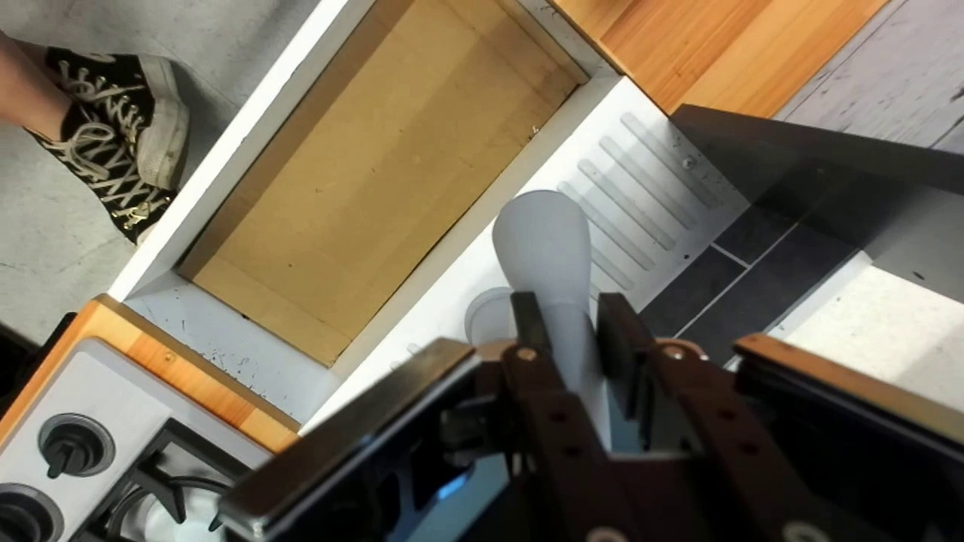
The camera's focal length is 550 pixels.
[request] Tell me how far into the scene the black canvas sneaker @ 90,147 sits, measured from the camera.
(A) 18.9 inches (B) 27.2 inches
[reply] B
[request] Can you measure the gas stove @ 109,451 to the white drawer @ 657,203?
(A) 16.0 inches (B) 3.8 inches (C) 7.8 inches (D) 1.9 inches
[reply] A
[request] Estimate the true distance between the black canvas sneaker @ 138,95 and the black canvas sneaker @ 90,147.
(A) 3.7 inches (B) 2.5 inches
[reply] A
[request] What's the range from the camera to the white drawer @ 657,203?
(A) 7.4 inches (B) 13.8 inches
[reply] B
